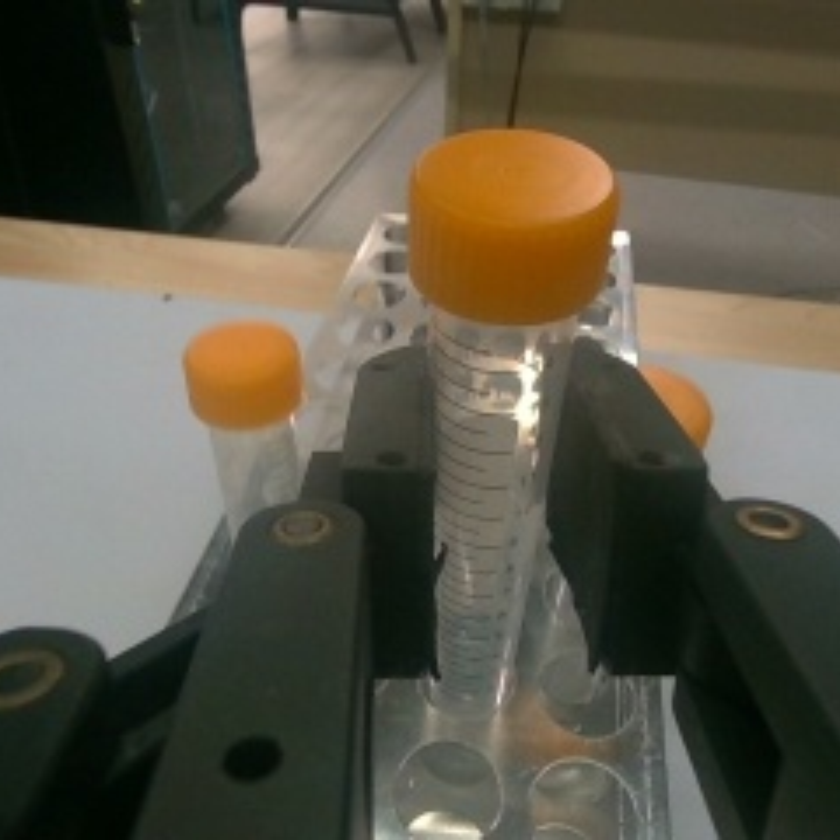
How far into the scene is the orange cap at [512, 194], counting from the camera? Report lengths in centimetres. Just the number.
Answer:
6.2
